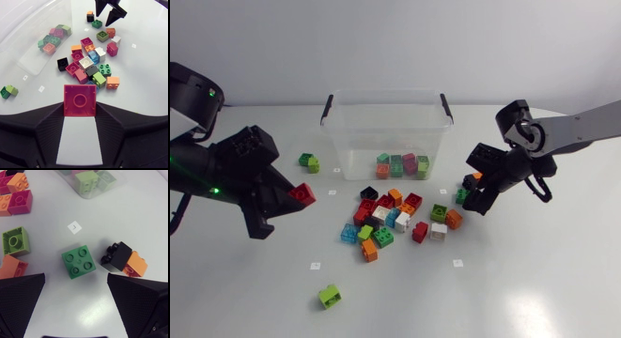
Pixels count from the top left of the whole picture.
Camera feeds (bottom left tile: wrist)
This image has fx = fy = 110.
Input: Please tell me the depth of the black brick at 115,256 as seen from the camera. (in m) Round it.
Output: ~0.11m
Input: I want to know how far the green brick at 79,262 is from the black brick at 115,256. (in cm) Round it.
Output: ~4cm
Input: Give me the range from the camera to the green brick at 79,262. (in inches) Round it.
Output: ~5in
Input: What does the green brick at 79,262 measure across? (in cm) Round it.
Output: ~3cm
